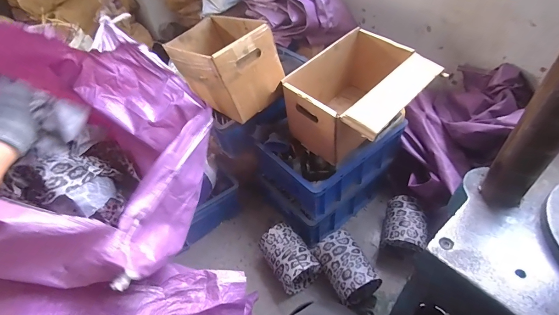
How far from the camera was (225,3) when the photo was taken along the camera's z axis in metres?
1.280

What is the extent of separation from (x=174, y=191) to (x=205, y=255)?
0.493 m

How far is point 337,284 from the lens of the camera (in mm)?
819

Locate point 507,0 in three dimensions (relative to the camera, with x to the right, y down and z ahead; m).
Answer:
(0.673, -0.464, 0.904)

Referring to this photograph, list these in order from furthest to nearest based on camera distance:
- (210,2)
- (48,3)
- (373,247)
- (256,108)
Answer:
(48,3) > (210,2) > (373,247) > (256,108)

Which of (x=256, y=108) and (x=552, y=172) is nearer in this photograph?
(x=552, y=172)

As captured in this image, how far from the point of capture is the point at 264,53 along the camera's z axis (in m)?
0.804

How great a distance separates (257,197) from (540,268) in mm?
751

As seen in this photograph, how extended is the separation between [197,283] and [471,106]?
94.6 cm

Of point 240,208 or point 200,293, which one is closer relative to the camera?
point 200,293

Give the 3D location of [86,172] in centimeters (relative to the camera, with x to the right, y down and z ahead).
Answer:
(-41.2, 3.2, 65.6)

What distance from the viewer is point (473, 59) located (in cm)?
101.6

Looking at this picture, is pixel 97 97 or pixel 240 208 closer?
pixel 97 97

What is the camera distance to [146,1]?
1656mm

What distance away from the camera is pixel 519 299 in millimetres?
432

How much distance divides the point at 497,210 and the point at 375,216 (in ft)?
1.765

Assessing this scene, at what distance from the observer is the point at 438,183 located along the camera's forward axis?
0.864m

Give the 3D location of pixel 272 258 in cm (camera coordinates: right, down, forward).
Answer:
(-2.0, 28.6, 87.0)

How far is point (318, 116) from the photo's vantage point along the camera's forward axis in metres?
0.748

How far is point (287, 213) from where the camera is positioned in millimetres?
968

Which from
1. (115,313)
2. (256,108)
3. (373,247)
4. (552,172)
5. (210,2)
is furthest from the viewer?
(210,2)

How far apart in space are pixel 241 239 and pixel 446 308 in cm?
61.5

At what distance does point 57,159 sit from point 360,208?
0.882 meters
